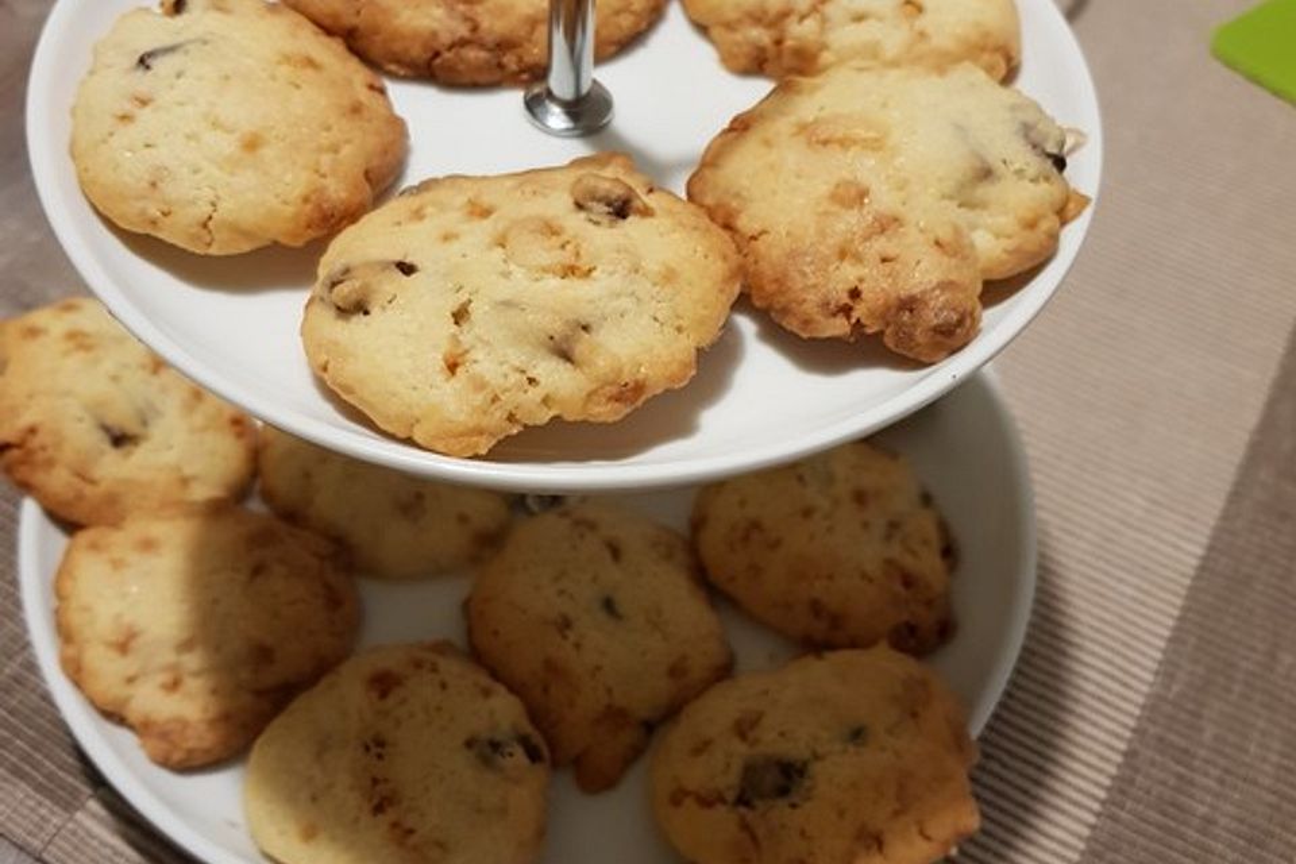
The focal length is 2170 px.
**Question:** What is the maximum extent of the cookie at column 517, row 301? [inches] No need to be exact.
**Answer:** around 3 inches

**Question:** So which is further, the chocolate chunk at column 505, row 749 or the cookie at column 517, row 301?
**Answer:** the chocolate chunk

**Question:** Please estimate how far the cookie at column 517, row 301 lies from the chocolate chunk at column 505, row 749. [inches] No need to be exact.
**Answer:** around 5 inches

